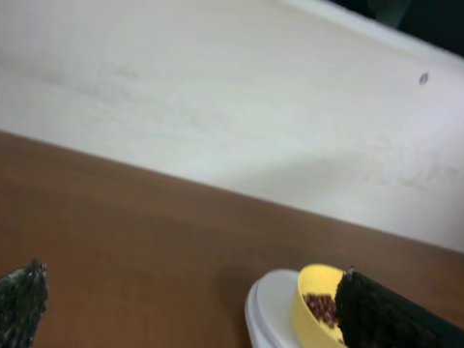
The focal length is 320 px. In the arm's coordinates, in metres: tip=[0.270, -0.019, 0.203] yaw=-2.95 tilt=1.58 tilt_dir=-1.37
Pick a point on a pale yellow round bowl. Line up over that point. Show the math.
Pale yellow round bowl: at (319, 275)
Spot straight below the gripper: below the image
Offset right in the image ~ 0.202 m
Offset up in the image ~ 0.217 m
Image right, in the arm's axes = (cos(yaw), sin(yaw)) = (cos(-2.95), sin(-2.95)) = (-0.982, -0.190)
Image up, in the arm's axes = (-sin(yaw), cos(yaw)) = (0.190, -0.982)
Move = offset right * image right + offset up * image up = 0.202 * (-0.982, -0.190) + 0.217 * (0.190, -0.982) = (-0.157, -0.251) m
Target = tip + move = (0.270, -0.019) + (-0.157, -0.251) = (0.113, -0.270) m
Distance to move = sqrt((-0.157)**2 + (-0.251)**2) = 0.296 m
Lined up before moving (within 0.02 m)? 0.296 >= 0.02, so no
